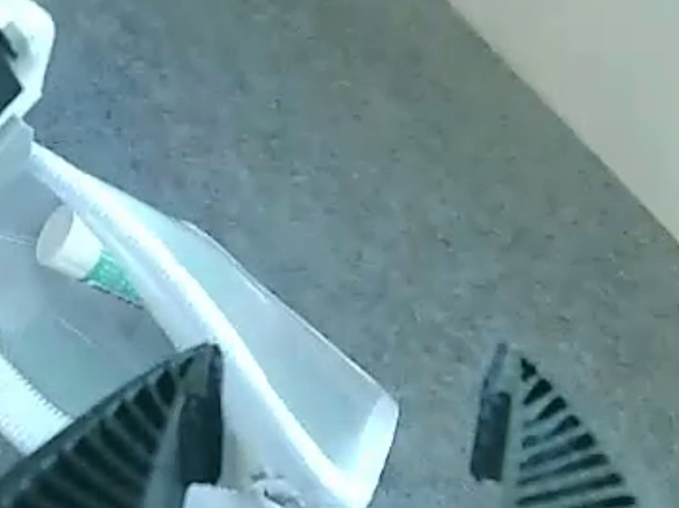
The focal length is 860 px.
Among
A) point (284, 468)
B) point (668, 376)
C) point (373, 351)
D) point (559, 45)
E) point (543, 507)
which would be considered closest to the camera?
point (543, 507)

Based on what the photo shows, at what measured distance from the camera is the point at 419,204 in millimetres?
465

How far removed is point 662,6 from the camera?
1.661 ft

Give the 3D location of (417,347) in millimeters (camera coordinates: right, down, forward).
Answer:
(35, 42, 395)

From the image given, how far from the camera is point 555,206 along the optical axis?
50.5 centimetres

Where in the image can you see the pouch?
(229,342)

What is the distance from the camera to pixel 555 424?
10.9 cm

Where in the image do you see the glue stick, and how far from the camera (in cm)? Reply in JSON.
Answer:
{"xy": [81, 252], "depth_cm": 23.6}

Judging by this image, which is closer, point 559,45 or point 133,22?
point 133,22

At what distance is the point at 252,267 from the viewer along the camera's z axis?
0.394 metres

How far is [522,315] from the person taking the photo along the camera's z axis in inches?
17.07

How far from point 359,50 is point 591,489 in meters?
0.481

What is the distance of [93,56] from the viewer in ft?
1.507

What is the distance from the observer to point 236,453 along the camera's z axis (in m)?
0.172

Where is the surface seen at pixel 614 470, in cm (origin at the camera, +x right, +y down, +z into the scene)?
(3.0, 2.4, 10.0)

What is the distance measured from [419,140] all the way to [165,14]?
0.170 metres

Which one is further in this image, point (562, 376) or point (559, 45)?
point (559, 45)

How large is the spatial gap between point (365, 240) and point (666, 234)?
0.202 meters
